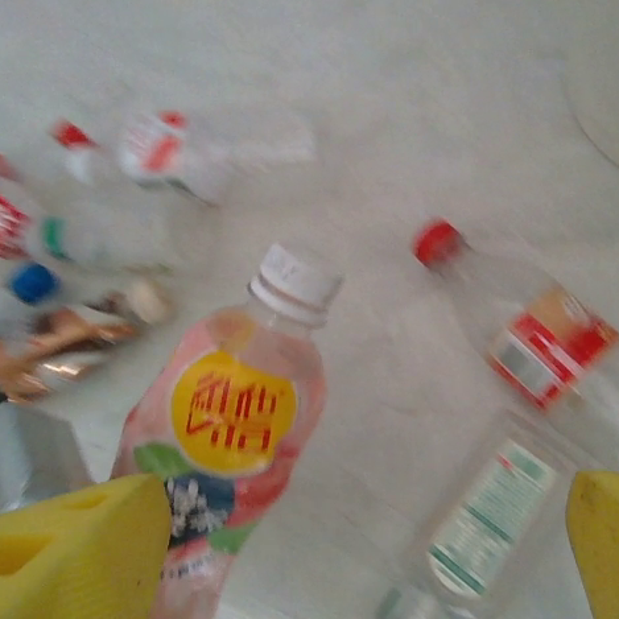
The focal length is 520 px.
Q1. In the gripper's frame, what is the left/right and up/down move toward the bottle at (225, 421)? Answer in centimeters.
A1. left by 4.7 centimeters, down by 4.2 centimeters

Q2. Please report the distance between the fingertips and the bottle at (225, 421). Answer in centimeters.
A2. 9.7 centimeters

